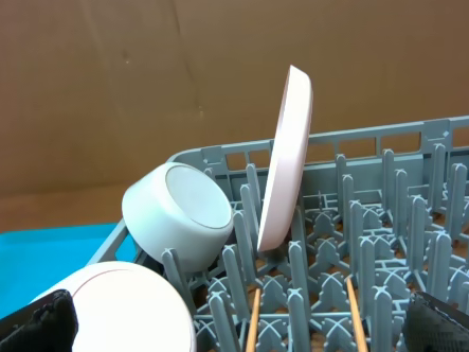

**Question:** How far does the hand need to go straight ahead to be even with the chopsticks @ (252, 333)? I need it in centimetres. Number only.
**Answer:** 13.6

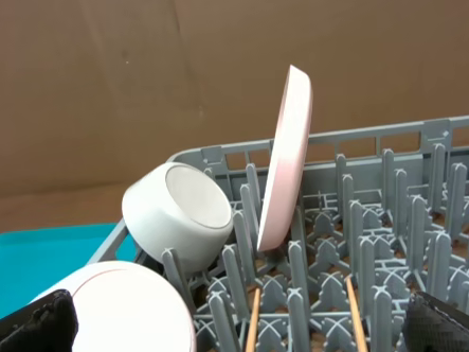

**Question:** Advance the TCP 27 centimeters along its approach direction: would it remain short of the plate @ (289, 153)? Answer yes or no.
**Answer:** No.

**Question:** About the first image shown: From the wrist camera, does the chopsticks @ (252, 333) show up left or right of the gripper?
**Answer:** right

